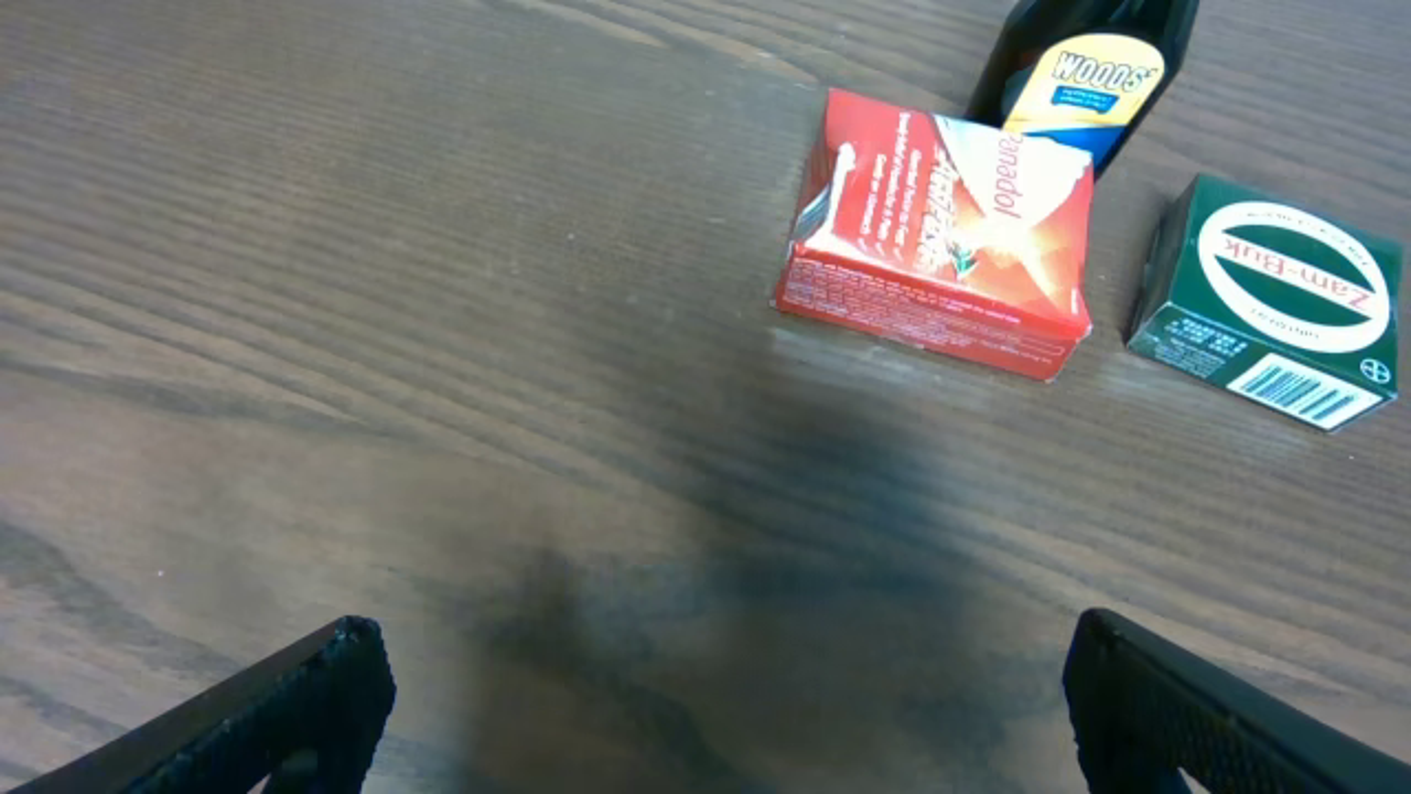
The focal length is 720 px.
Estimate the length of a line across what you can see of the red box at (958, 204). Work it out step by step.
Actual size ≈ 7.1 cm
Opposite edges: (924, 348), (978, 125)
Apparent size = √((978 − 924)² + (348 − 125)²) = 229 px
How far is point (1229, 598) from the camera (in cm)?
18.9
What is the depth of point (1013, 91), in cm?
21.8
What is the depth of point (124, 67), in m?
0.255
